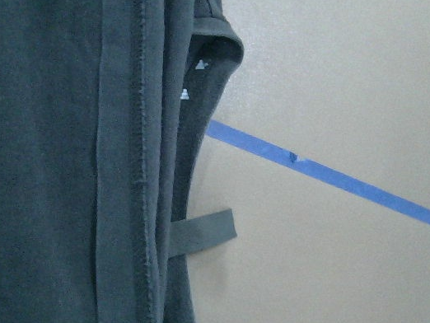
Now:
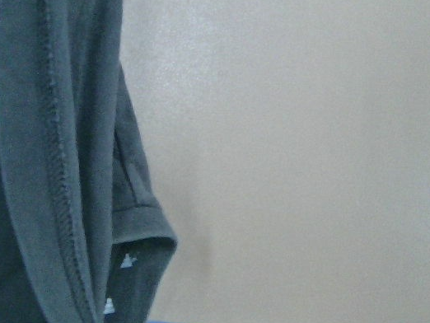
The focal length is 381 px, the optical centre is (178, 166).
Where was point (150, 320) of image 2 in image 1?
[216, 120]
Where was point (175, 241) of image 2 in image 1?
[241, 51]
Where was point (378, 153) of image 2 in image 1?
[425, 42]
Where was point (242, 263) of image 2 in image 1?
[296, 98]
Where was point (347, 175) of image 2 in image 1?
[394, 52]
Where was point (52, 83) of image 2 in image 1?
out of view
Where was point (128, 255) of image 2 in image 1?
[201, 60]
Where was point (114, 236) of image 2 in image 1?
[194, 29]
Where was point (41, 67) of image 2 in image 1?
out of view
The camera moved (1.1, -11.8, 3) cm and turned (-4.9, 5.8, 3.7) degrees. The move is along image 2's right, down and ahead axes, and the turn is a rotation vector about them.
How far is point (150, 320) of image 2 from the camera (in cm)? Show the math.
Same point in image 1: (216, 120)
Lens distortion: small
With the camera's turn undone = (216, 120) rotated by (4.9, -5.8, -3.7) degrees = (173, 86)
Shift in y = 86 - 320 = -234 px
Pixels from centre = 86 - 166 = -80 px
Depth = (focal length × move down - pixels from centre × move ahead) / shift = (381 × (-11.8) - (-80) × 3) / (-234) = (-4495.8 - (-240)) / (-234) = -4255.8 / (-234) = 18.2 cm
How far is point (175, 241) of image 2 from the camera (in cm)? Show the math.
Same point in image 1: (241, 51)
Lens distortion: small
With the camera's turn undone = (241, 51) rotated by (4.9, -5.8, -3.7) degrees = (194, 13)
Shift in y = 13 - 241 = -228 px
Pixels from centre = 13 - 166 = -153 px
Depth = (focal length × move down - pixels from centre × move ahead) / shift = (381 × (-11.8) - (-153) × 3) / (-228) = (-4495.8 - (-459)) / (-228) = -4036.8 / (-228) = 17.7 cm
